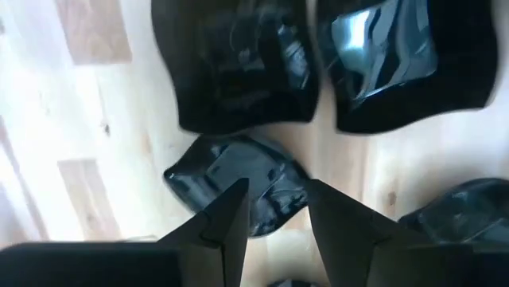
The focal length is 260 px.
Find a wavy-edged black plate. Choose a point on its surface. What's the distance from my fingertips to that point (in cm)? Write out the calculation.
Where the fingertips would meet: pixel (276, 188), depth ~ 10.9 cm
Wavy-edged black plate: pixel (223, 159), depth ~ 18.0 cm
Forward = object depth - fingertip depth = 18.0 - 10.9 = 7.1 cm
Right of the fingertips ~ -3.0 cm
Down from the fingertips ~ -0.8 cm
Distance = sqrt(forward**2 + right**2 + down**2) = sqrt(7.1**2 + (-3.0)**2 + (-0.8)**2) = 7.7 cm
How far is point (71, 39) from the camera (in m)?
0.180
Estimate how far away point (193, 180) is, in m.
0.185
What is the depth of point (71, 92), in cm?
19.4
